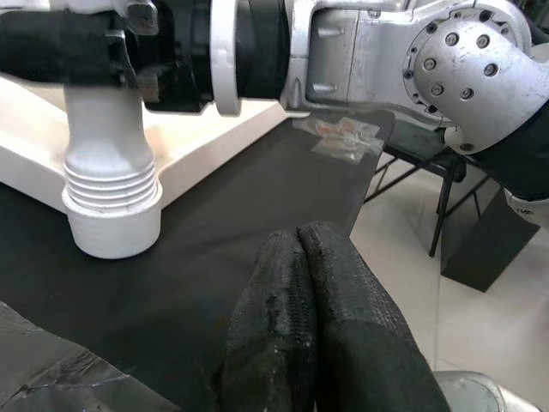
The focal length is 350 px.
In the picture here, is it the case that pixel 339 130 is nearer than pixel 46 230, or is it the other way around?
pixel 46 230

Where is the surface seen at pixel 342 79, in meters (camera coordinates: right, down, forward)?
(0.030, -0.060, 0.165)

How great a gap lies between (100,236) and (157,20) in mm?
133

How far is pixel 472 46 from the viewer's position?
14.5cm

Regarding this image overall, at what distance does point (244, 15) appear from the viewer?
0.491ft

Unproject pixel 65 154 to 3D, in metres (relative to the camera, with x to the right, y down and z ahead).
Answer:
(-0.122, -0.030, 0.199)

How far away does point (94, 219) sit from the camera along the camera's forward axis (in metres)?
0.206

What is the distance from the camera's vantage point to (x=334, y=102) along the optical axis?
172 mm

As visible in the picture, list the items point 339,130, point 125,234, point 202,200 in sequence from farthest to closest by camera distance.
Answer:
point 339,130 → point 202,200 → point 125,234

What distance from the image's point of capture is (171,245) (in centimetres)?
25.2

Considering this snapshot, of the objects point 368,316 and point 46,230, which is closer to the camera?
point 368,316

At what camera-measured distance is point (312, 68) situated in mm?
164

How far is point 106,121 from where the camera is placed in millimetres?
182

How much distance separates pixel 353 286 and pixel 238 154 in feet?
1.111

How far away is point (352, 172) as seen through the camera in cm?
40.7

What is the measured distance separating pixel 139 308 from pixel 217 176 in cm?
16.6

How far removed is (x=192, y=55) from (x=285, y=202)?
0.636 ft

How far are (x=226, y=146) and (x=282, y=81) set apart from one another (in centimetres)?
19.2

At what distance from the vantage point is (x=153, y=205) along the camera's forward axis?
22.6 cm

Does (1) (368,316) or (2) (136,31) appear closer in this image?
(1) (368,316)

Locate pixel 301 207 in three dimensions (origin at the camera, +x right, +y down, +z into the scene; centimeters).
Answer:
(2.2, 0.0, 33.0)

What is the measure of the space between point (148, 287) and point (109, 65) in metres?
0.130

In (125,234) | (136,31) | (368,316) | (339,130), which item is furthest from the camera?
(339,130)
